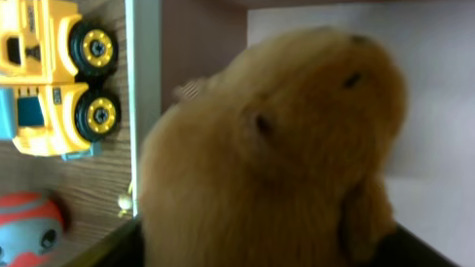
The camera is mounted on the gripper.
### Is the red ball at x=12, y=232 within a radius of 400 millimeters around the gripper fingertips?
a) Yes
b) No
a

